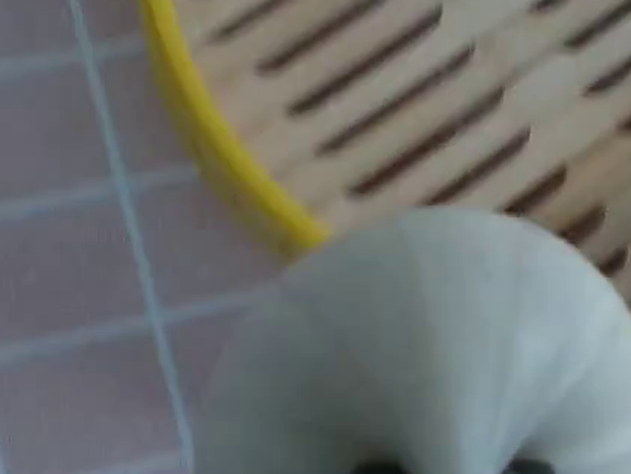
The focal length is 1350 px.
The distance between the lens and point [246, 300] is 14.4 inches.
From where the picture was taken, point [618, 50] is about 13.9 inches away.
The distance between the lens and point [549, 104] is 13.8 inches.
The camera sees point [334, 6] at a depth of 13.7 inches.
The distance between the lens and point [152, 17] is 12.3 inches.
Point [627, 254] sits 13.7 inches from the camera.
